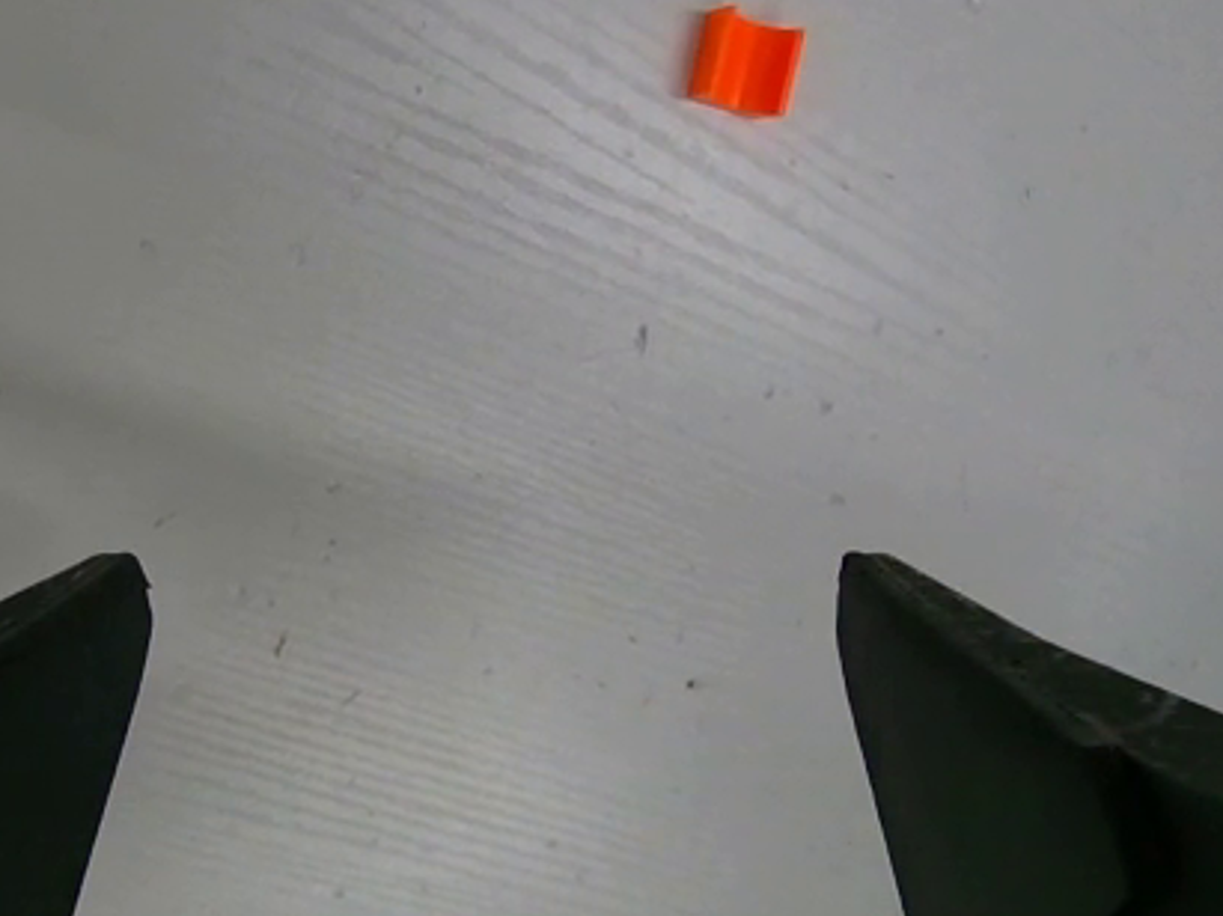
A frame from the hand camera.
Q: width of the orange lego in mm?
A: 18 mm
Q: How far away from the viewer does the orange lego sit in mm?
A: 210 mm
